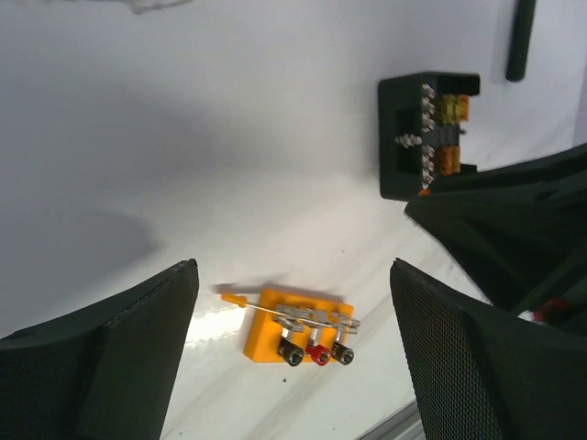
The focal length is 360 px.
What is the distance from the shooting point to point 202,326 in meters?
0.180

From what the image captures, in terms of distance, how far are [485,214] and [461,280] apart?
0.236 meters

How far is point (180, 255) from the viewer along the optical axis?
16.7 centimetres

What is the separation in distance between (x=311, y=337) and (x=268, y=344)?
0.107 feet

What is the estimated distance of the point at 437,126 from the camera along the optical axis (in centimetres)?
25.3

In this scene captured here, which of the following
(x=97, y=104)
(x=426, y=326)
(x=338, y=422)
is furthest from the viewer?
(x=338, y=422)

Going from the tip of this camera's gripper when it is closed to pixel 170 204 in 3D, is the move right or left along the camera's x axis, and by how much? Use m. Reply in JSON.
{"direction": "left", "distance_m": 0.049}

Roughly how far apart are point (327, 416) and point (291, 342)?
97mm

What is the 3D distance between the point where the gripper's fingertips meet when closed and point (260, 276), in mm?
53

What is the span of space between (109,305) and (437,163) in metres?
0.233

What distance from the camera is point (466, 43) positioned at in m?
0.316

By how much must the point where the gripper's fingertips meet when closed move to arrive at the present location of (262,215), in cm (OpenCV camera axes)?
(-1.0, -2.1, 4.5)

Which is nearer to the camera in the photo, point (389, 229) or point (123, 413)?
point (123, 413)

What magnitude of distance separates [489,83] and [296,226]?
283mm

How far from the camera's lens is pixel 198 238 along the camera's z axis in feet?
0.564

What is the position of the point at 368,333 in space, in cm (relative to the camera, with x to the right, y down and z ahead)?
(5.8, 8.7, 27.8)

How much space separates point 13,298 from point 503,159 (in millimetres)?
456

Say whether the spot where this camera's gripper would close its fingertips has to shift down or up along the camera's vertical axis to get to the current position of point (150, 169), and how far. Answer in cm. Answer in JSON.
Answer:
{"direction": "up", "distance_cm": 4.0}

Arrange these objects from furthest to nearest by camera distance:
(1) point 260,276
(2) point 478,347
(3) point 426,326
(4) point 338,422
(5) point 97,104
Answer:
1. (4) point 338,422
2. (1) point 260,276
3. (5) point 97,104
4. (3) point 426,326
5. (2) point 478,347

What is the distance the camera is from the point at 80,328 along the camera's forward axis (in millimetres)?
78

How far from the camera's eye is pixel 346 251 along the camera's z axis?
0.246m

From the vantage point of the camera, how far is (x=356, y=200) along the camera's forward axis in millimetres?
246

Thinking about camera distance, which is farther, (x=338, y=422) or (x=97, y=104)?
(x=338, y=422)

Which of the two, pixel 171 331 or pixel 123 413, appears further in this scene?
pixel 171 331

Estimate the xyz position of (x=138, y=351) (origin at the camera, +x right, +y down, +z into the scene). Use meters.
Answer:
(-0.042, 0.036, 0.097)

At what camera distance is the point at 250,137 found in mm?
183

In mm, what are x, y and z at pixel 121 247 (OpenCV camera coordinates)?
(-72, 11, 149)
